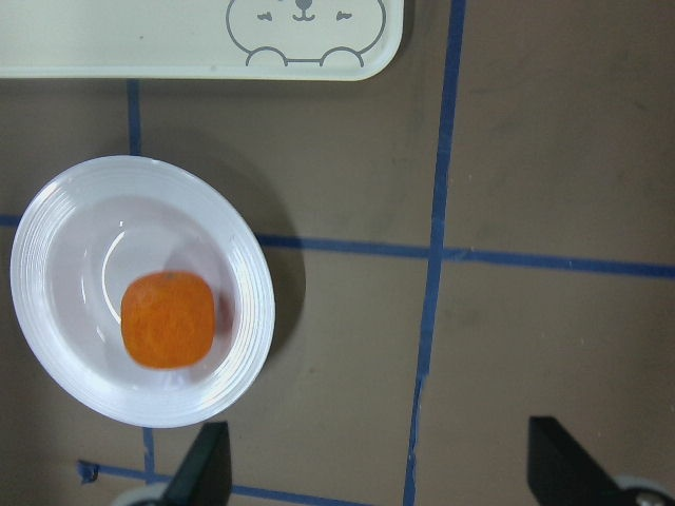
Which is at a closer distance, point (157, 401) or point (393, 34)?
point (393, 34)

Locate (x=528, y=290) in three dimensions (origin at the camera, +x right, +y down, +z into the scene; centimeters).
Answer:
(14.5, 2.9, 37.5)

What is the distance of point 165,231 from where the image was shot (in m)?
0.394

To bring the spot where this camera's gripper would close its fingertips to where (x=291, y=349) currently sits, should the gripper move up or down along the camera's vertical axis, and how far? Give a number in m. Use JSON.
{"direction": "down", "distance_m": 0.024}

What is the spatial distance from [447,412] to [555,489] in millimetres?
293

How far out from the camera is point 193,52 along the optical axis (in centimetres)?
36.6

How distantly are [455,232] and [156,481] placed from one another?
0.367 metres

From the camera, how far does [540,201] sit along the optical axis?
0.359 metres

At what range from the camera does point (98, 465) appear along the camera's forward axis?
476mm

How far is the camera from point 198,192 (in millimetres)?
361

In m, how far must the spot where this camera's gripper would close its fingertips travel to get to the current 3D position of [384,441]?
0.286

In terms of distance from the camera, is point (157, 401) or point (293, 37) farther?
point (157, 401)

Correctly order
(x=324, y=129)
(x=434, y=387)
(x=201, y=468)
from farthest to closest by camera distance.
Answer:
(x=434, y=387) > (x=324, y=129) > (x=201, y=468)

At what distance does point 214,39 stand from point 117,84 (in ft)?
0.287

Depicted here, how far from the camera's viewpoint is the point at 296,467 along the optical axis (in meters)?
0.443

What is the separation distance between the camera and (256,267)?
369 mm

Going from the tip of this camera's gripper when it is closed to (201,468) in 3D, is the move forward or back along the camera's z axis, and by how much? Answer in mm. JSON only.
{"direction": "back", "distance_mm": 42}

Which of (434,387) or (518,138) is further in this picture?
(434,387)

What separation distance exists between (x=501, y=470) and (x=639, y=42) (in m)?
0.343

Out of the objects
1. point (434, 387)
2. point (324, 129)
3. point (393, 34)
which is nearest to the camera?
point (393, 34)

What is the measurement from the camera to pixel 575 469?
11.5 cm

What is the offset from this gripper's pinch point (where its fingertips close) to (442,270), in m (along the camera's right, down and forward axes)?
(0.068, -0.044, 0.221)

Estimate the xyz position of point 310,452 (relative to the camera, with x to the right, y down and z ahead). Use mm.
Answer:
(-26, 178, 437)

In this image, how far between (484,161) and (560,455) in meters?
0.267

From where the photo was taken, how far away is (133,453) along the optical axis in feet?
1.530

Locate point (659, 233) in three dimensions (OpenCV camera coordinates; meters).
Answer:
(0.230, -0.014, 0.352)
